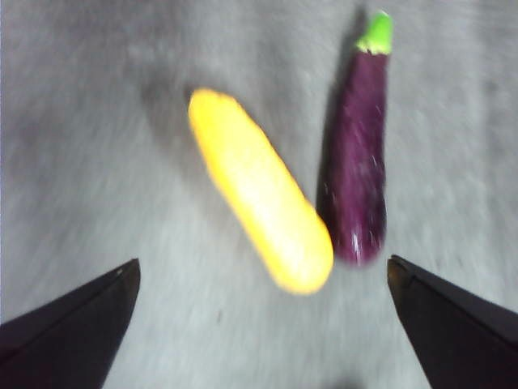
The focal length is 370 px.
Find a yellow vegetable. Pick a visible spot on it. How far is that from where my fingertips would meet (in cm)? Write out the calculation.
Where the fingertips would meet: at (264, 269), depth ≈ 13.3 cm
Yellow vegetable: at (285, 228), depth ≈ 22.2 cm
Ahead = object depth − fingertip depth = 22.2 − 13.3 = 8.9 cm
Right of the fingertips ≈ 1.2 cm
Down from the fingertips ≈ -0.6 cm
Distance = √(ahead² + right² + down²) = √(8.9² + 1.2² + (-0.6)²) = 9.0 cm
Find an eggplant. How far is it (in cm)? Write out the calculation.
Pixel: (353, 212)
Opposite edges: (328, 138), (383, 139)
Size in the image = √((383 − 328)² + (139 − 138)²) = 55 px
Real size ≈ 3.8 cm
Distance from the camera = focal length × real size / size in the image = 370 × 3.8 / 55 = 25.6 cm
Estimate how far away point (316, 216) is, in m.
0.235
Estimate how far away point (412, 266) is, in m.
0.120
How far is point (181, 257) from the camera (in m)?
0.236
